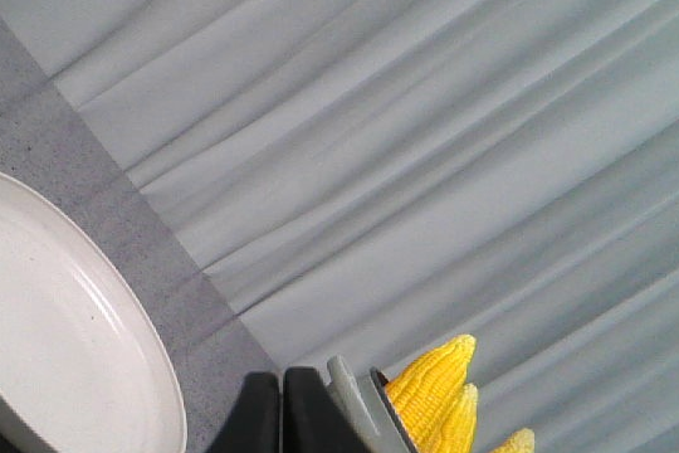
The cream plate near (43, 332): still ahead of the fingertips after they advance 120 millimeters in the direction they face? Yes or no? Yes.
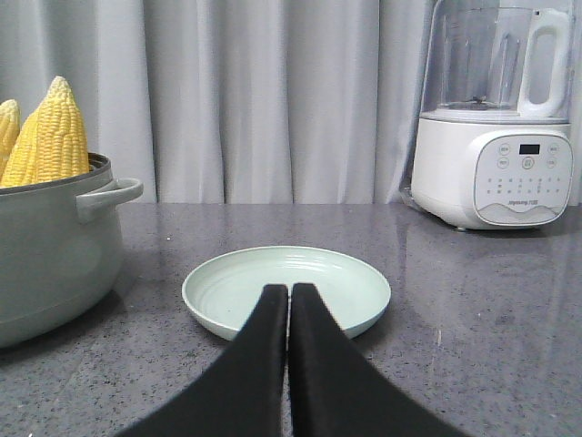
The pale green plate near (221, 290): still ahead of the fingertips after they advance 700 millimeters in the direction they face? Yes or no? No.
